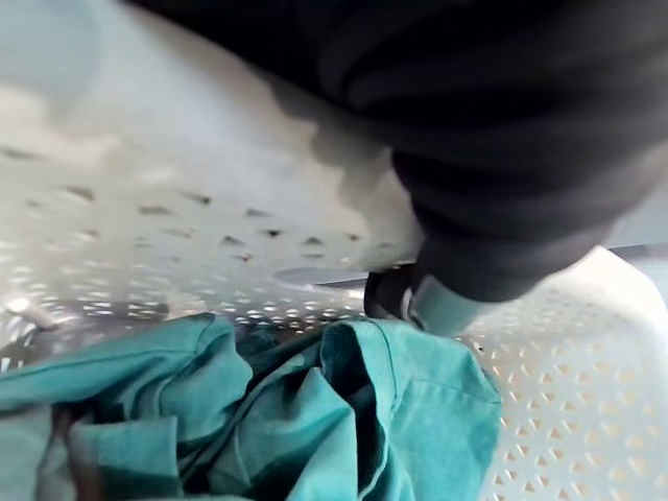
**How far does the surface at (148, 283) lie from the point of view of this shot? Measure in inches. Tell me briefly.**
Approximately 3.7 inches.

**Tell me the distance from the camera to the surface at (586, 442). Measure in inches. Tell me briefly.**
Looks like 6.6 inches.

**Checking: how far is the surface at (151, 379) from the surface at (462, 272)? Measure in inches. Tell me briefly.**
Around 3.4 inches.

